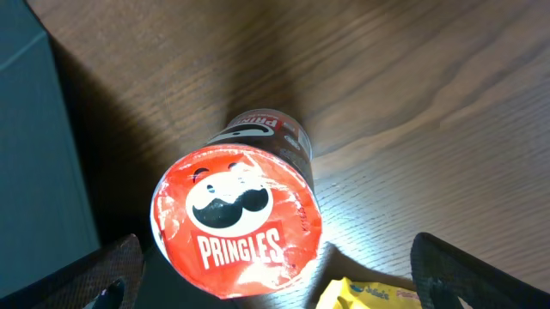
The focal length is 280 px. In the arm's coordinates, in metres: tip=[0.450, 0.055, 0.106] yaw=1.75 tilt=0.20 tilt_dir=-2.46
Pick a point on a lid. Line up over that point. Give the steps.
Lid: at (235, 215)
Spot straight below the gripper: (275, 232)
Gap right in the image ~ -0.015 m
Gap up in the image ~ 0.006 m
Image right, in the arm's axes = (cos(yaw), sin(yaw)) = (cos(1.75), sin(1.75)) = (-0.178, 0.984)
Image up, in the arm's axes = (-sin(yaw), cos(yaw)) = (-0.984, -0.178)
Move = gap right * image right + gap up * image up = -0.015 * (-0.178, 0.984) + 0.006 * (-0.984, -0.178) = (-0.003, -0.016) m
Goal = tip + move = (0.450, 0.055) + (-0.003, -0.016) = (0.447, 0.039) m
Distance to move = sqrt((-0.003)**2 + (-0.016)**2) = 0.016 m
Lined up to begin with (within 0.02 m)? 0.016 < 0.02, so yes
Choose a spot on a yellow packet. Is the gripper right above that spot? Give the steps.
Yellow packet: at (346, 294)
Spot straight below the gripper: (275, 232)
Gap right in the image ~ 0.047 m
Gap up in the image ~ -0.100 m
Image right, in the arm's axes = (cos(yaw), sin(yaw)) = (cos(1.75), sin(1.75)) = (-0.178, 0.984)
Image up, in the arm's axes = (-sin(yaw), cos(yaw)) = (-0.984, -0.178)
Move = gap right * image right + gap up * image up = 0.047 * (-0.178, 0.984) + (-0.100) * (-0.984, -0.178) = (0.090, 0.064) m
Goal = tip + move = (0.450, 0.055) + (0.090, 0.064) = (0.540, 0.119) m
Distance to move = sqrt(0.090**2 + 0.064**2) = 0.110 m
Lined up (within 0.02 m)? 0.110 >= 0.02, so no
